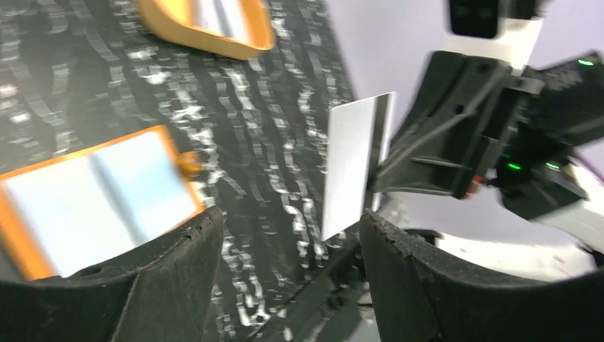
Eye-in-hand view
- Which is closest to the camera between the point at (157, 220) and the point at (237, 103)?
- The point at (157, 220)
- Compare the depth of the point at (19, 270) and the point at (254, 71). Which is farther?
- The point at (254, 71)
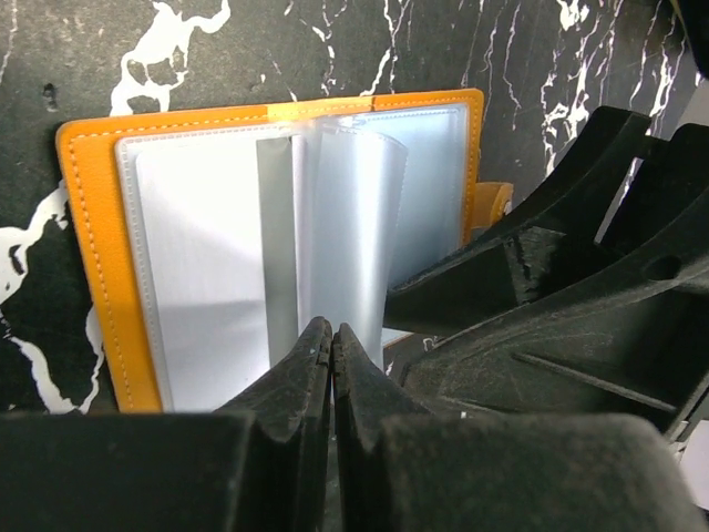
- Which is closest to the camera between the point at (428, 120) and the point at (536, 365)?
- The point at (536, 365)
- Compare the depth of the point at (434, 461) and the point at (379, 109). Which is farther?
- The point at (379, 109)
